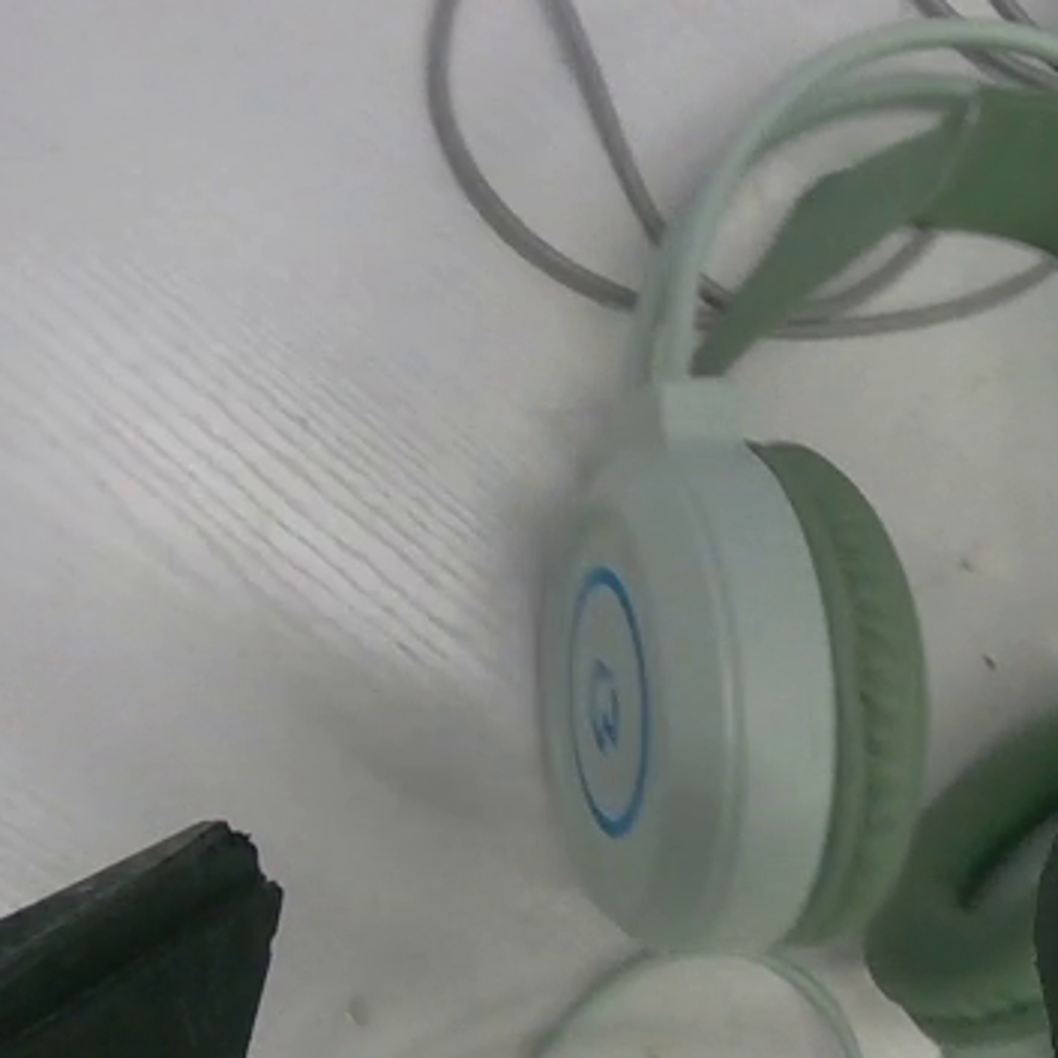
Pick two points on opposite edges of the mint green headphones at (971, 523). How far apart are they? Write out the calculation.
Actual size ≈ 19.4 cm
Opposite edges: (895, 998), (1040, 93)
Size in the image = √((1040 − 895)² + (998 − 93)²) = 917 px
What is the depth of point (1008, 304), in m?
0.329
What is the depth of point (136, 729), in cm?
27.1
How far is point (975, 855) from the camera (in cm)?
28.7
